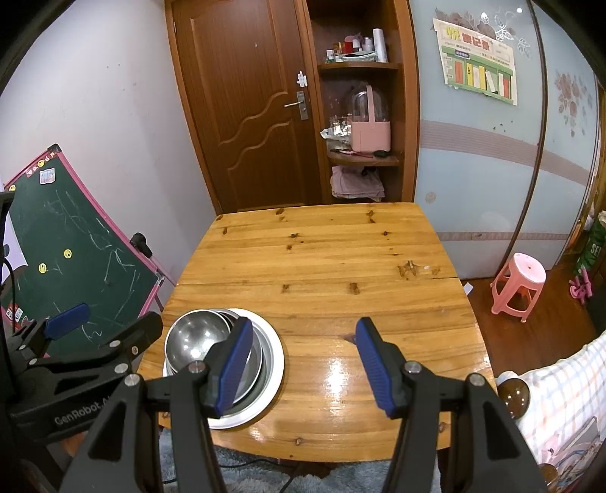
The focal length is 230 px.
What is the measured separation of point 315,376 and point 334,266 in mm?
247

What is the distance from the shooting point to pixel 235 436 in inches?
10.21

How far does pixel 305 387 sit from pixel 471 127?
104.2cm

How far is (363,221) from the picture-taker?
61.6cm

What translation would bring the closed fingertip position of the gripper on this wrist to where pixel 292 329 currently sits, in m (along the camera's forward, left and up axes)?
(0.269, 0.022, -0.085)

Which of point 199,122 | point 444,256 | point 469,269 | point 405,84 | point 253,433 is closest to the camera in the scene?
point 253,433

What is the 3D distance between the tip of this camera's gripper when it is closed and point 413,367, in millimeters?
66

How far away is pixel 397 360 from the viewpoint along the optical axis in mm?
87

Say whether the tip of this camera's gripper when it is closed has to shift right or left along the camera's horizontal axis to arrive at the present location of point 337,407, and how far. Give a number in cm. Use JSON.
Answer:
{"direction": "right", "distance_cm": 4.7}

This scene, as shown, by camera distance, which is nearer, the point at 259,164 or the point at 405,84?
the point at 405,84

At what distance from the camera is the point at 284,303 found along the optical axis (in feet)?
1.458

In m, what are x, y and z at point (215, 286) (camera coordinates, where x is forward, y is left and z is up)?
(0.503, 0.202, -0.060)

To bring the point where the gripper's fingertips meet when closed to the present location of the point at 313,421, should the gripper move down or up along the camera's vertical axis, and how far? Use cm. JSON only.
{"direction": "down", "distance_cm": 19.2}

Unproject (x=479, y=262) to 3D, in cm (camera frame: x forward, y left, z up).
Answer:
(109.8, -104.8, -0.9)

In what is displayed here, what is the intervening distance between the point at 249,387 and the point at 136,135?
1.277 m

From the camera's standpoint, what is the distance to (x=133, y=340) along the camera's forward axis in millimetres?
98

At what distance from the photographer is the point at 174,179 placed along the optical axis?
47.98 inches

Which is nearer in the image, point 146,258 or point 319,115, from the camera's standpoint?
point 146,258

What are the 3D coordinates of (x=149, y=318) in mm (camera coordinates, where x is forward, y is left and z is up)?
(121, 99, -37)

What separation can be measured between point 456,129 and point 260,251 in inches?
34.47

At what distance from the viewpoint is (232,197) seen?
5.532ft

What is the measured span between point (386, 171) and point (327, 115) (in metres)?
0.536

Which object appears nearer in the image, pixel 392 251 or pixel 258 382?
pixel 258 382

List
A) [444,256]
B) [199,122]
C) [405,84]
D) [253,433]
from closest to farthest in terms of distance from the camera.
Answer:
[253,433] → [444,256] → [405,84] → [199,122]

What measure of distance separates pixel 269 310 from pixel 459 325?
1.199ft

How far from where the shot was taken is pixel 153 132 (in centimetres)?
96.3

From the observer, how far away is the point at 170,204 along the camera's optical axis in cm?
120.5
